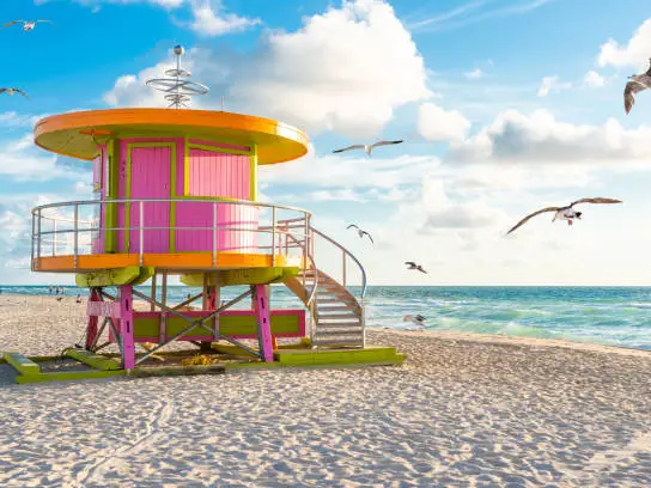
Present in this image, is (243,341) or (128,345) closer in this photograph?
(128,345)

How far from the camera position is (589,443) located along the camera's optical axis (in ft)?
27.4

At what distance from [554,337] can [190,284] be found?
947 inches

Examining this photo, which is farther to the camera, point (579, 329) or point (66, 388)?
point (579, 329)

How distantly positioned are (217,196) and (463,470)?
27.6 feet

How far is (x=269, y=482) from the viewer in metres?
6.65

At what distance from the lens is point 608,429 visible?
912cm

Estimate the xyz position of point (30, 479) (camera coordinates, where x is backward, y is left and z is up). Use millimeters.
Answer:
(-6686, 2806, -2237)

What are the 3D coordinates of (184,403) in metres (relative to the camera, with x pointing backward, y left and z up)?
(-10.45, 2.10, -2.39)

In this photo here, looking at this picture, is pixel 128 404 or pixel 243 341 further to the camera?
pixel 243 341

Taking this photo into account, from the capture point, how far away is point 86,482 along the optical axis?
663cm

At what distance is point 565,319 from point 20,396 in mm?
44725

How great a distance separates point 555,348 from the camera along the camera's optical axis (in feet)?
69.5

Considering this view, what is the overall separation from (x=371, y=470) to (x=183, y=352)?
34.1ft

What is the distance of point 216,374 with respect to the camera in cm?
1342

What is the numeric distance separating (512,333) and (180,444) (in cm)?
3320

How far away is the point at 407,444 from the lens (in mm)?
8079

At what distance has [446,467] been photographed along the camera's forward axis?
7190mm

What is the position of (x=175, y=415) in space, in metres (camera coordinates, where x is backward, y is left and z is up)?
(-9.59, 2.06, -2.35)

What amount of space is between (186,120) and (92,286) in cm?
451

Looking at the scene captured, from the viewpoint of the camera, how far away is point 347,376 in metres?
13.3

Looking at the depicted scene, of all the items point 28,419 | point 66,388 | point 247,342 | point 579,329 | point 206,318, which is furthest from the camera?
point 579,329

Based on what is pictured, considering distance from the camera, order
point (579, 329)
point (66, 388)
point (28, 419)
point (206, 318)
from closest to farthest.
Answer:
point (28, 419)
point (66, 388)
point (206, 318)
point (579, 329)
